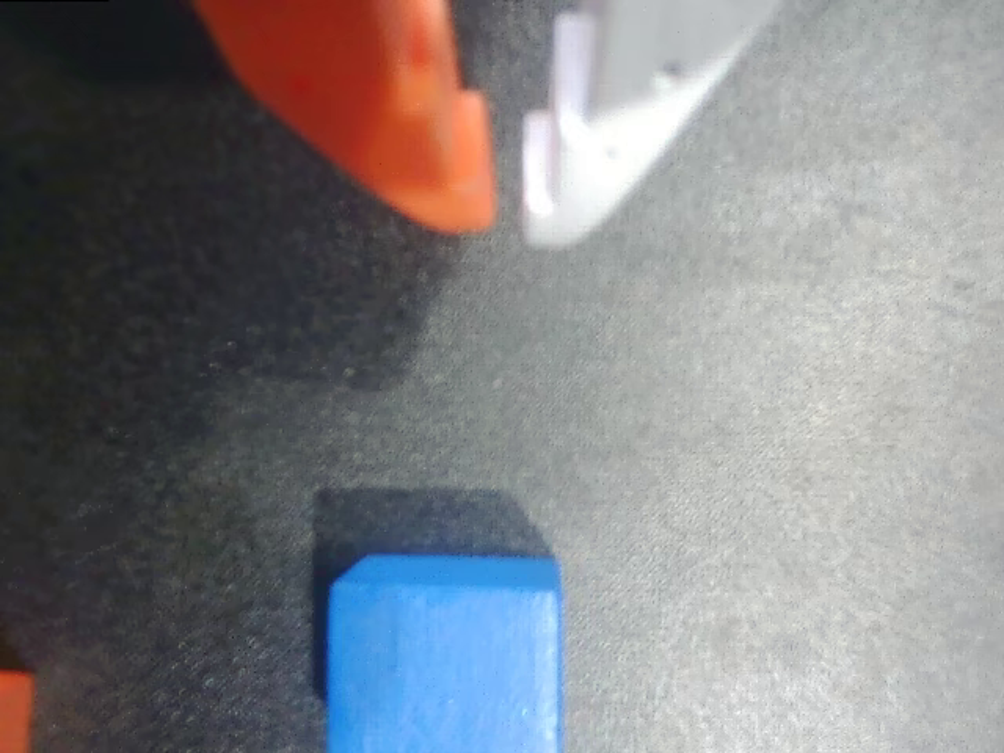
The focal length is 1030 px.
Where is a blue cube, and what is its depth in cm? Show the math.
Location: (444, 643)
Endpoints: (328, 654), (560, 654)
Apparent size = 560 - 328 = 232 px
Physical size ~ 3.3 cm
Distance = focal length * physical size / apparent size = 1030 * 3.3 / 232 = 14.7 cm
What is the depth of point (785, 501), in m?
0.162
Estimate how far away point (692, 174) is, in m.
0.164
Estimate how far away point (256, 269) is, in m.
0.162
